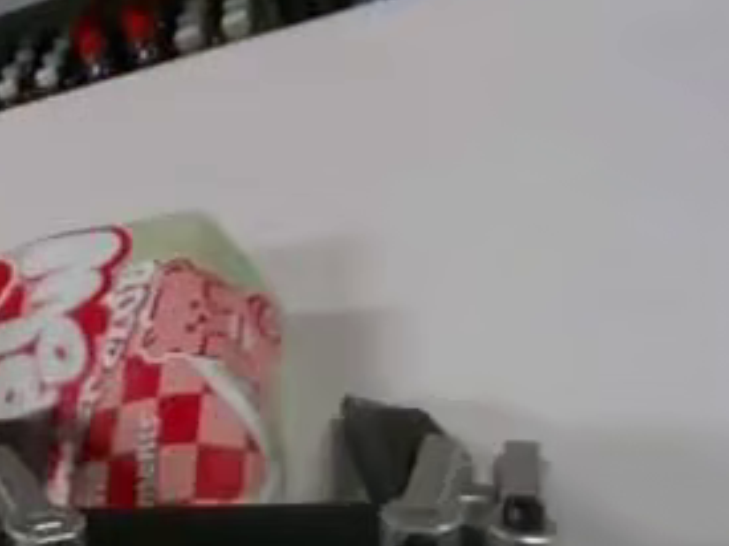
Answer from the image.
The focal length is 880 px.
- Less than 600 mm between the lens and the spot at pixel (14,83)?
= no
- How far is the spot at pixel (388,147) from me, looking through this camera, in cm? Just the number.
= 34.0
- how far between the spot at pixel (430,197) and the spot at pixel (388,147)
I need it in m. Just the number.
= 0.043
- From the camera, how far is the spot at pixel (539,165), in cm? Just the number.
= 30.5
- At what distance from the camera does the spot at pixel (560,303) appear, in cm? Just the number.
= 25.0
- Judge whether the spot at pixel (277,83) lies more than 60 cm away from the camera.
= no
